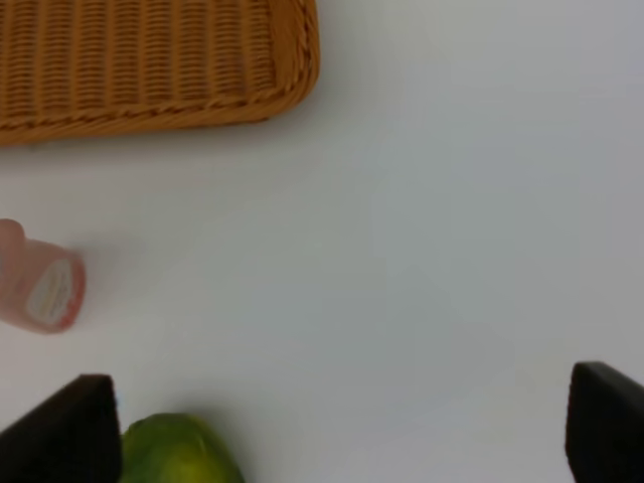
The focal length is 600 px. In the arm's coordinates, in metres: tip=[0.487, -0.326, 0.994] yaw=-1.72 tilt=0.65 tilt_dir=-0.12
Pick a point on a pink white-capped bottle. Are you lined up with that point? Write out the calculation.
Pink white-capped bottle: at (41, 274)
Spot straight below the gripper: (338, 405)
Gap right in the picture ≈ -0.168 m
Gap up in the picture ≈ 0.074 m
Picture right, in the arm's axes = (cos(yaw), sin(yaw)) = (cos(-1.72), sin(-1.72)) = (-0.149, -0.989)
Picture up, in the arm's axes = (-sin(yaw), cos(yaw)) = (0.989, -0.149)
Move = gap right * picture right + gap up * picture up = -0.168 * (-0.149, -0.989) + 0.074 * (0.989, -0.149) = (0.098, 0.155) m
Goal = tip + move = (0.487, -0.326) + (0.098, 0.155) = (0.585, -0.171) m
Length of the move = sqrt(0.098^2 + 0.155^2) = 0.183 m
Lined up (within 0.02 m)? 0.183 >= 0.02, so no
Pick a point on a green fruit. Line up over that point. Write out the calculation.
Green fruit: at (168, 448)
Spot straight below the gripper: (338, 405)
Gap right in the picture ≈ -0.089 m
Gap up in the picture ≈ -0.020 m
Picture right, in the arm's axes = (cos(yaw), sin(yaw)) = (cos(-1.72), sin(-1.72)) = (-0.149, -0.989)
Picture up, in the arm's axes = (-sin(yaw), cos(yaw)) = (0.989, -0.149)
Move = gap right * picture right + gap up * picture up = -0.089 * (-0.149, -0.989) + (-0.020) * (0.989, -0.149) = (-0.007, 0.091) m
Goal = tip + move = (0.487, -0.326) + (-0.007, 0.091) = (0.480, -0.235) m
Length of the move = sqrt((-0.007)^2 + 0.091^2) = 0.091 m
Lined up already (within 0.02 m)? 0.091 >= 0.02, so no
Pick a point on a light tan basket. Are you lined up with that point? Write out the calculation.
Light tan basket: at (93, 67)
Spot straight below the gripper: (338, 405)
Gap right in the picture ≈ -0.172 m
Gap up in the picture ≈ 0.238 m
Picture right, in the arm's axes = (cos(yaw), sin(yaw)) = (cos(-1.72), sin(-1.72)) = (-0.149, -0.989)
Picture up, in the arm's axes = (-sin(yaw), cos(yaw)) = (0.989, -0.149)
Move = gap right * picture right + gap up * picture up = -0.172 * (-0.149, -0.989) + 0.238 * (0.989, -0.149) = (0.261, 0.135) m
Goal = tip + move = (0.487, -0.326) + (0.261, 0.135) = (0.748, -0.191) m
Length of the move = sqrt(0.261^2 + 0.135^2) = 0.294 m
Lined up (within 0.02 m)? 0.294 >= 0.02, so no
